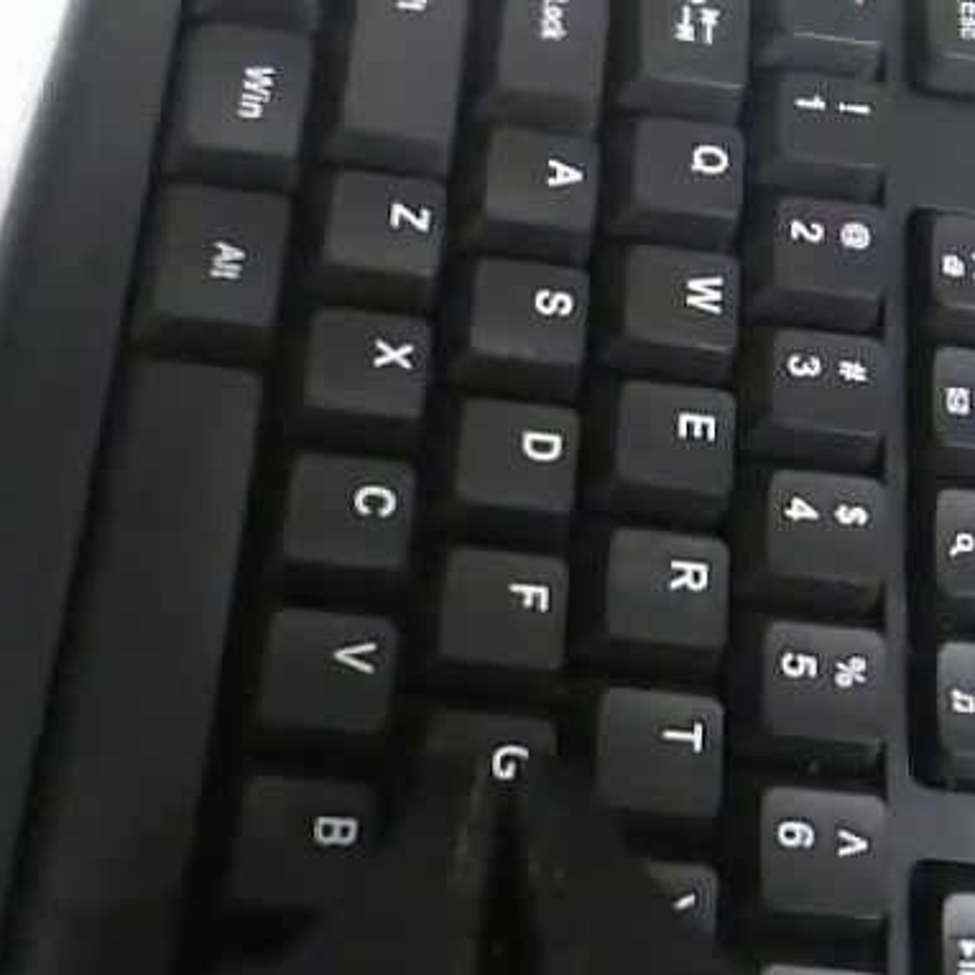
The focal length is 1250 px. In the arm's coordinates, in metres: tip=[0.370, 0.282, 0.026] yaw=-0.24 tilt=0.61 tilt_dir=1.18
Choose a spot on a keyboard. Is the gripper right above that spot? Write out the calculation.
Keyboard: pixel (491, 381)
Going straight down, the gripper lands at: (481, 908)
Offset right in the image ~ 0.000 m
Offset up in the image ~ 0.062 m
Image right, in the arm's axes = (cos(yaw), sin(yaw)) = (cos(-0.24), sin(-0.24)) = (0.971, -0.238)
Image up, in the arm's axes = (-sin(yaw), cos(yaw)) = (0.238, 0.971)
Move = offset right * image right + offset up * image up = 0.000 * (0.971, -0.238) + 0.062 * (0.238, 0.971) = (0.015, 0.060) m
Goal = tip + move = (0.370, 0.282) + (0.015, 0.060) = (0.385, 0.342) m
Distance to move = sqrt(0.015**2 + 0.060**2) = 0.062 m
Lined up (within 0.02 m)? 0.062 >= 0.02, so no
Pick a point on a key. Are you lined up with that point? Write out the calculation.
Key: pixel (213, 287)
Going straight down, the gripper lands at: (481, 908)
Offset right in the image ~ -0.033 m
Offset up in the image ~ 0.072 m
Image right, in the arm's axes = (cos(yaw), sin(yaw)) = (cos(-0.24), sin(-0.24)) = (0.971, -0.238)
Image up, in the arm's axes = (-sin(yaw), cos(yaw)) = (0.238, 0.971)
Move = offset right * image right + offset up * image up = -0.033 * (0.971, -0.238) + 0.072 * (0.238, 0.971) = (-0.015, 0.078) m
Goal = tip + move = (0.370, 0.282) + (-0.015, 0.078) = (0.355, 0.360) m
Distance to move = sqrt((-0.015)**2 + 0.078**2) = 0.079 m
Lined up (within 0.02 m)? 0.079 >= 0.02, so no
